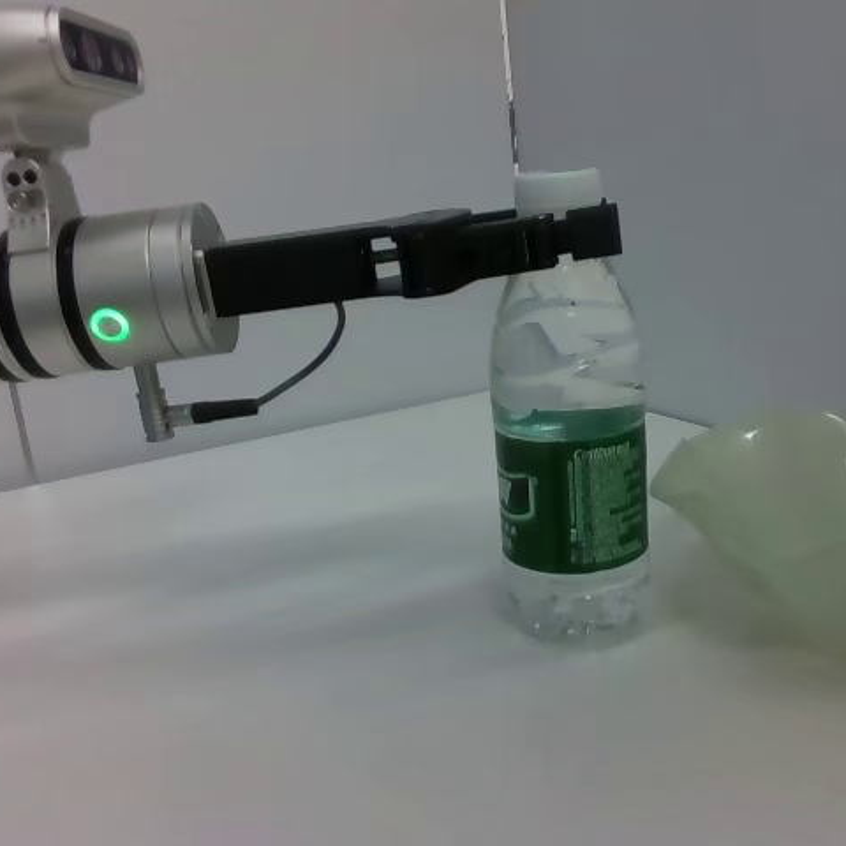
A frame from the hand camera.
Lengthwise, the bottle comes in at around 15.1 centimeters.
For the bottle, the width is 5.7 centimeters.
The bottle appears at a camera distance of 39.9 centimeters.
